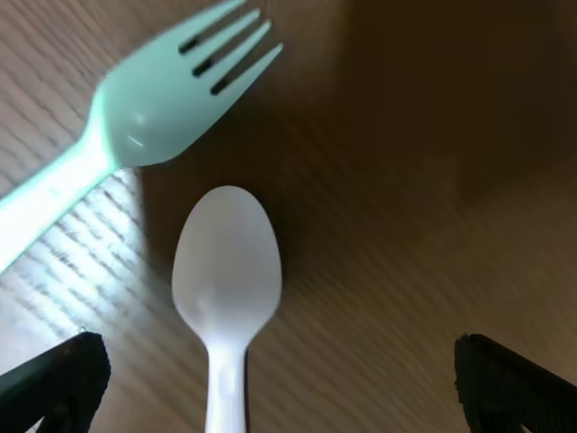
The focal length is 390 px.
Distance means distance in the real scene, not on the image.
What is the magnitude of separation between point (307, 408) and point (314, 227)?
74 millimetres

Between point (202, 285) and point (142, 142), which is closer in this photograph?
point (142, 142)

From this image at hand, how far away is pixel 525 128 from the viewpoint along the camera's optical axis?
12.5cm

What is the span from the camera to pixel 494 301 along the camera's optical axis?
0.478ft

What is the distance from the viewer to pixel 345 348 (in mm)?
143

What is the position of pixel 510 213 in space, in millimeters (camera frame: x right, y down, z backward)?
(75, -1, -134)

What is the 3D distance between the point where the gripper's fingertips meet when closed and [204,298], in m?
0.041

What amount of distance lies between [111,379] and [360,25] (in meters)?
0.140

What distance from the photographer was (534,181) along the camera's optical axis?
0.132m

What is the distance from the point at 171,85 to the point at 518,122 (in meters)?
0.106

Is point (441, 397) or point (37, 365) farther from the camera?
point (441, 397)

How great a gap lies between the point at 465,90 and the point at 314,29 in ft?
0.162

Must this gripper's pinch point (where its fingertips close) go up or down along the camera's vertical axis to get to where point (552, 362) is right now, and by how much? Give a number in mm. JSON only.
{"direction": "down", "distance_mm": 26}

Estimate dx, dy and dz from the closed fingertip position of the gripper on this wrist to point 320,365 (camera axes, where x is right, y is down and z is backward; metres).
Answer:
(0.016, 0.021, -0.049)

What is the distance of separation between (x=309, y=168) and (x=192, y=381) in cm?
8.7

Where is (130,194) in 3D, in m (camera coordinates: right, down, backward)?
(-0.047, -0.007, -0.114)

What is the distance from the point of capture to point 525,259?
0.464 feet

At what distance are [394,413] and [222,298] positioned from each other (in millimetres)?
87

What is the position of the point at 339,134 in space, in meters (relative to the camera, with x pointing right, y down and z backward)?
(0.015, -0.025, -0.117)

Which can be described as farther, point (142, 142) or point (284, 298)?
point (284, 298)

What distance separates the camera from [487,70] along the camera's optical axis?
4.62 inches

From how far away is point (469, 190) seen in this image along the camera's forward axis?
5.09 inches

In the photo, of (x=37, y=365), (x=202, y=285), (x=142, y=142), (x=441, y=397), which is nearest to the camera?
(x=37, y=365)

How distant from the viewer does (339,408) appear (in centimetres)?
15.2

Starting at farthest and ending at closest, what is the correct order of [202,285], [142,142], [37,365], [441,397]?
[441,397]
[202,285]
[142,142]
[37,365]

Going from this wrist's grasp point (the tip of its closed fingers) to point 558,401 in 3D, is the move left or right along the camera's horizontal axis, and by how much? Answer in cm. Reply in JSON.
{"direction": "right", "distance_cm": 4.6}

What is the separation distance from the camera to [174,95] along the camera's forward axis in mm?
104
